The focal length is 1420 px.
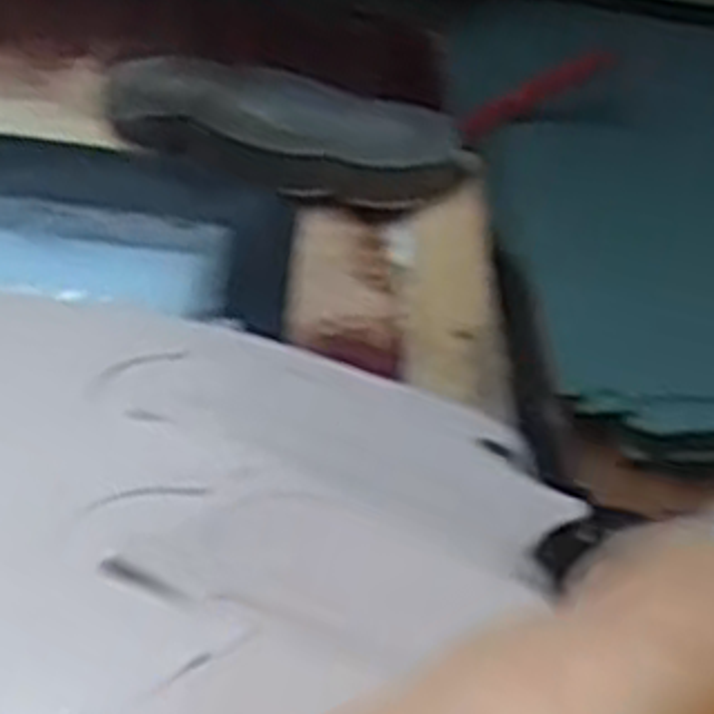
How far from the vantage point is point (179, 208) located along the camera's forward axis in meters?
0.69

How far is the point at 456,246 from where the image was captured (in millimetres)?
703

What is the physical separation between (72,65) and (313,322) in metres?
0.28

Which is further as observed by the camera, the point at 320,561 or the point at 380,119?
the point at 380,119

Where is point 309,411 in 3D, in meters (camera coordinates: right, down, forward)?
(-0.017, 0.020, 0.509)

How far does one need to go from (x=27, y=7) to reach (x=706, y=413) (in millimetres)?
573

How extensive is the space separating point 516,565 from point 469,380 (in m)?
0.13

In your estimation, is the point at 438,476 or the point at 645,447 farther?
the point at 645,447

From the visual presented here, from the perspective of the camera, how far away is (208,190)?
2.318 feet

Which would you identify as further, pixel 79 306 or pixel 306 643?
pixel 79 306

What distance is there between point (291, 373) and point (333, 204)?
0.742 ft

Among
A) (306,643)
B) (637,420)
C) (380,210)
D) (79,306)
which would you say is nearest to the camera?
(306,643)

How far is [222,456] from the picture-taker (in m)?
0.47

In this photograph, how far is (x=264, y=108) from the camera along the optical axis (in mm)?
750

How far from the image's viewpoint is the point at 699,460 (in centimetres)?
110.5

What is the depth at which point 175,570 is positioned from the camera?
0.41 metres

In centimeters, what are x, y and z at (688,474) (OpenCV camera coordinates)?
(25.5, 9.0, 111.4)

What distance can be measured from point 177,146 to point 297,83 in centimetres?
7.9

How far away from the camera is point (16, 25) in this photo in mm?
907

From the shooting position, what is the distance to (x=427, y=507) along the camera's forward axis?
0.48 metres

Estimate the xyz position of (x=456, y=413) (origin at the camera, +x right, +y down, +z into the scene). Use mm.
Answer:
(38, 22, 546)

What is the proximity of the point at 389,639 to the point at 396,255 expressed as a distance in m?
0.31

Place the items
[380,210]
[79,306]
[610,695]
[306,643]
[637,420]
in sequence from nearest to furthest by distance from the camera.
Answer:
[610,695], [306,643], [79,306], [380,210], [637,420]
